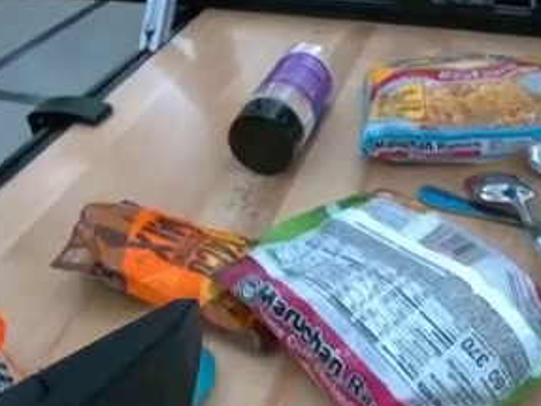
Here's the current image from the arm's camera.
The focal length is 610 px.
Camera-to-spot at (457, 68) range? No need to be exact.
40 centimetres
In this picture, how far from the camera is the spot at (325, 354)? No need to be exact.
25 centimetres
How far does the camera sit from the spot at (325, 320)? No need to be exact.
25 centimetres
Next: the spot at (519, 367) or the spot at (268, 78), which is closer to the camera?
the spot at (519, 367)
